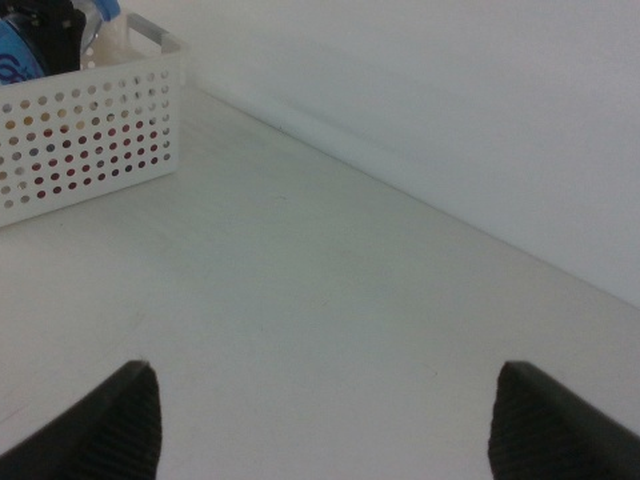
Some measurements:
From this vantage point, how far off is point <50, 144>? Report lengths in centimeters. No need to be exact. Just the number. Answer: 56
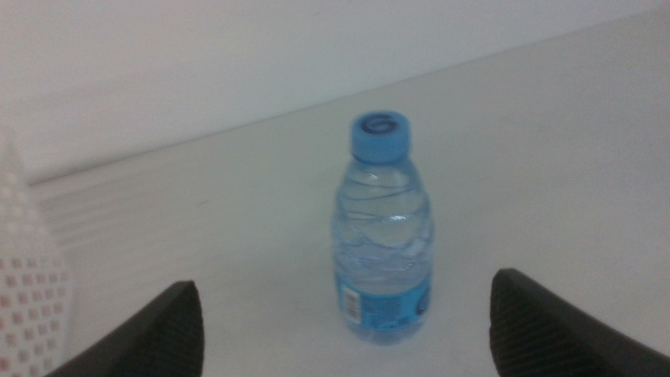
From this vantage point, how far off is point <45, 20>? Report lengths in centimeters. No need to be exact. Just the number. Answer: 43
